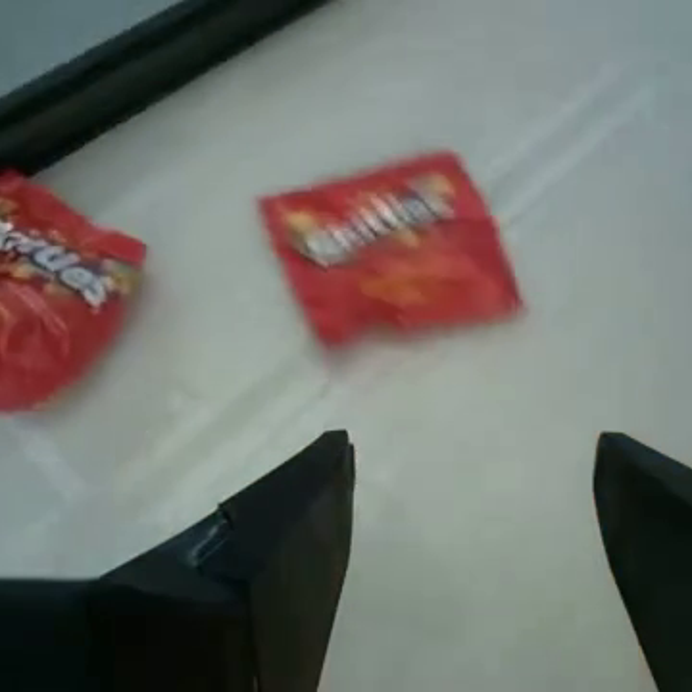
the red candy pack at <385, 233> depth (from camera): 0.233 m
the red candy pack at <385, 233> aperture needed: 0.084 m
